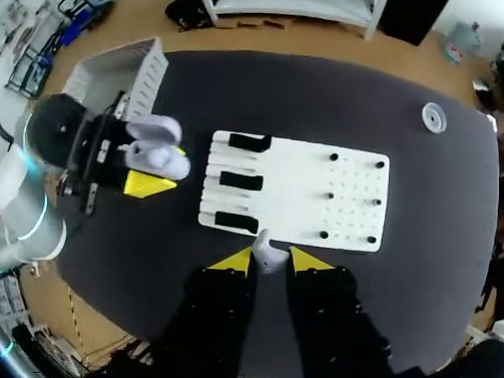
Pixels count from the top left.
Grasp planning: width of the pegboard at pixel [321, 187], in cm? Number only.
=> 15.8
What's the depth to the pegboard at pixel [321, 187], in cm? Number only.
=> 32.2
